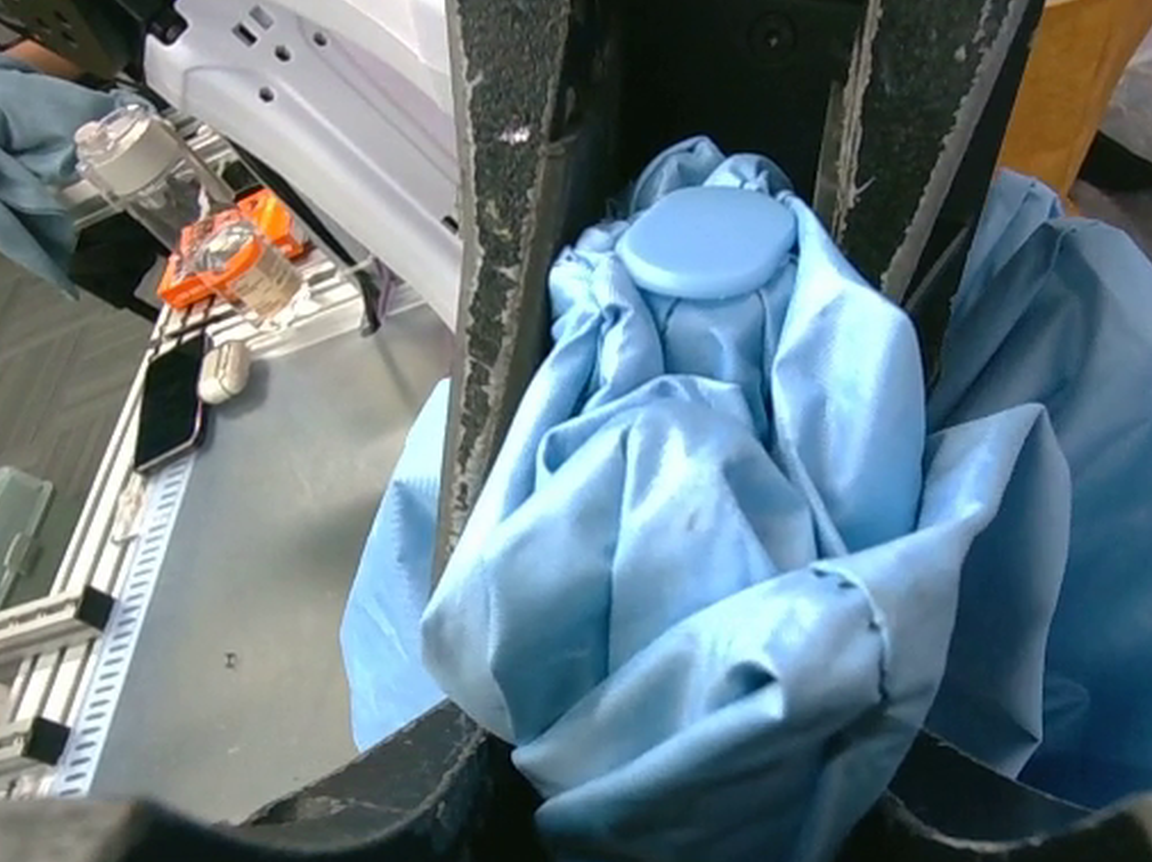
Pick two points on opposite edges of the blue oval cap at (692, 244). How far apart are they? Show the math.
Physical size ≈ 1.6 cm
Opposite edges: (617, 244), (792, 244)
Size in pixels = 792 - 617 = 175 px
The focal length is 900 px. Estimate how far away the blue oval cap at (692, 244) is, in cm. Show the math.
Distance from the camera = focal length * physical size / size in pixels = 900 * 1.6 / 175 = 8.2 cm
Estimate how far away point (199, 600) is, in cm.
66.6
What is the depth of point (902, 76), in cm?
8.6
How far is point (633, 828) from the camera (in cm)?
7.4
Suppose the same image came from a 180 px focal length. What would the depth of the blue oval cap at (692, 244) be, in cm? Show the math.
Distance from the camera = focal length * physical size / size in pixels = 180 * 1.6 / 175 = 1.6 cm
